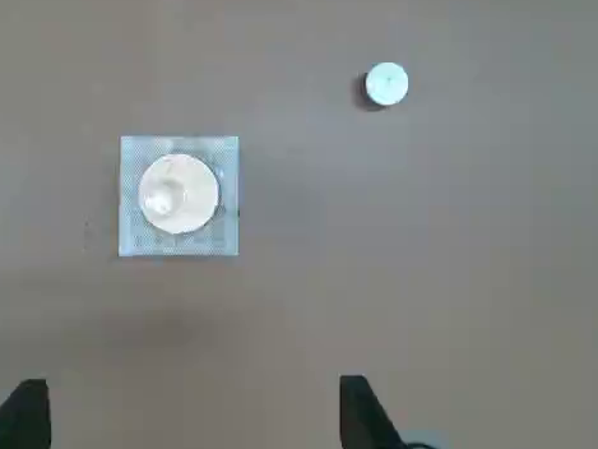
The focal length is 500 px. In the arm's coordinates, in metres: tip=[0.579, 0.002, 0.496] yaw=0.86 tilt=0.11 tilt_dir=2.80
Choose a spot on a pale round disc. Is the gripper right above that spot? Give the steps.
Pale round disc: pixel (177, 186)
Where the gripper would land: (233, 253)
Gap right in the picture ≈ -0.056 m
Gap up in the picture ≈ 0.071 m
Picture right, in the arm's axes = (cos(yaw), sin(yaw)) = (cos(0.86), sin(0.86)) = (0.652, 0.758)
Picture up, in the arm's axes = (-sin(yaw), cos(yaw)) = (-0.758, 0.652)
Move = gap right × picture right + gap up × picture up = -0.056 × (0.652, 0.758) + 0.071 × (-0.758, 0.652) = (-0.090, 0.004) m
New position = tip + move = (0.579, 0.002) + (-0.090, 0.004) = (0.489, 0.006) m
Length of the move = √((-0.090)² + 0.004²) = 0.090 m
Lined up (within 0.02 m)? 0.090 ≥ 0.02, so no
